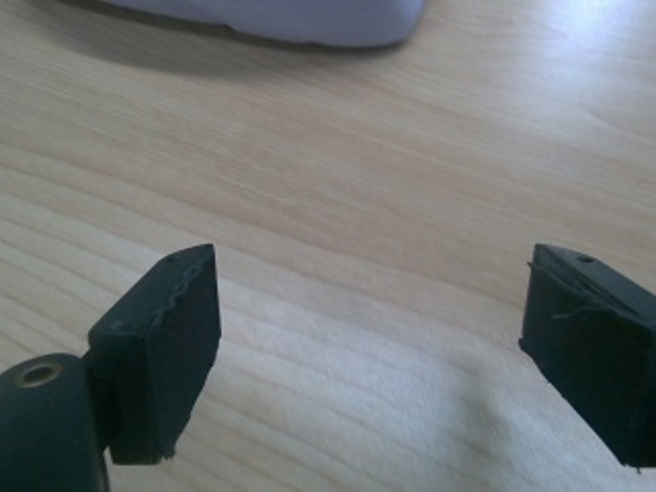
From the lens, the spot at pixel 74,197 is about 165 mm away.
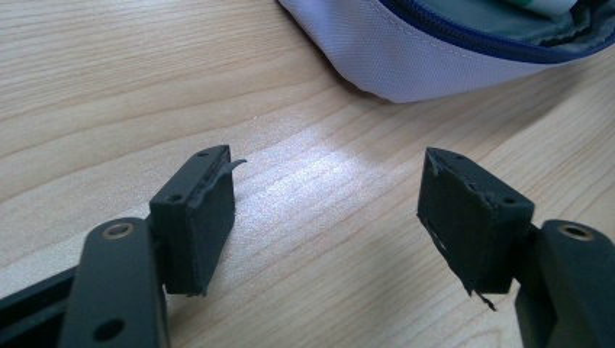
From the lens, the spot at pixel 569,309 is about 51 mm away.
